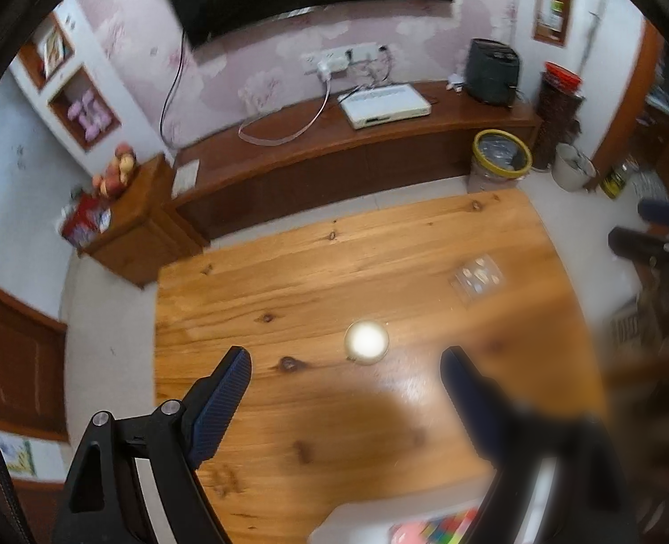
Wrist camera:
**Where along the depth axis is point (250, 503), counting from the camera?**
approximately 24.0 centimetres

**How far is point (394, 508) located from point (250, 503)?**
approximately 17.8 centimetres

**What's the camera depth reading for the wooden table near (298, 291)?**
approximately 35.7 centimetres

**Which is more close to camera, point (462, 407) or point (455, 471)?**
point (462, 407)

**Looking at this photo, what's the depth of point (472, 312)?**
approximately 30.6 centimetres

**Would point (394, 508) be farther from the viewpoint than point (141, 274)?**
no

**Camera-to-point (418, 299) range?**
approximately 32.6 centimetres

